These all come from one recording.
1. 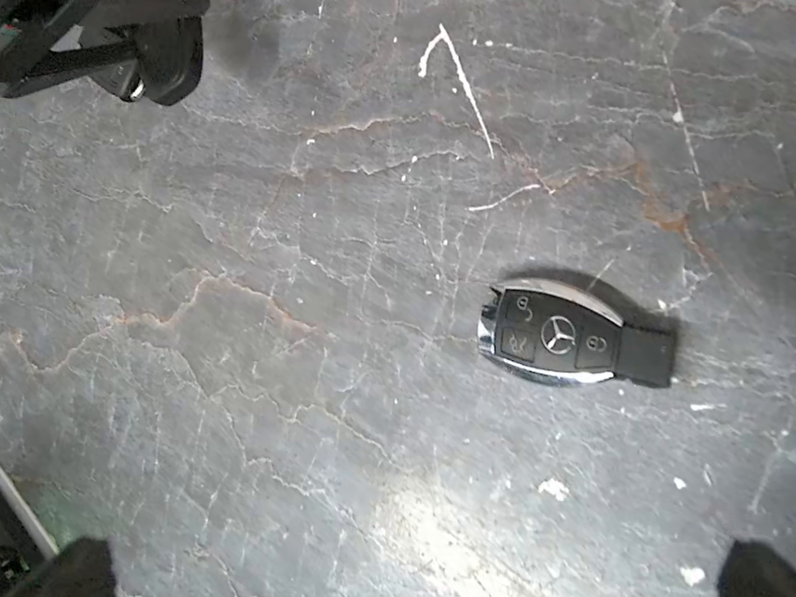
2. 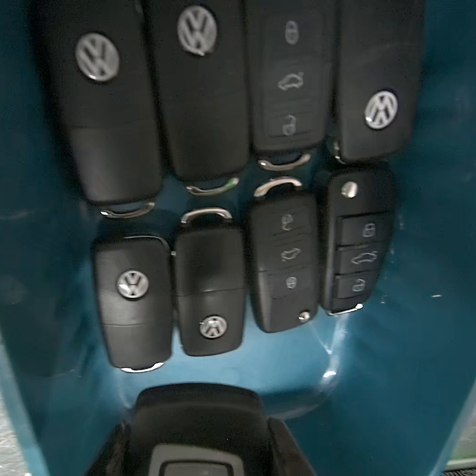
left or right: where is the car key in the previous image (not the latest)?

Right.

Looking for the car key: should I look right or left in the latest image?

Left.

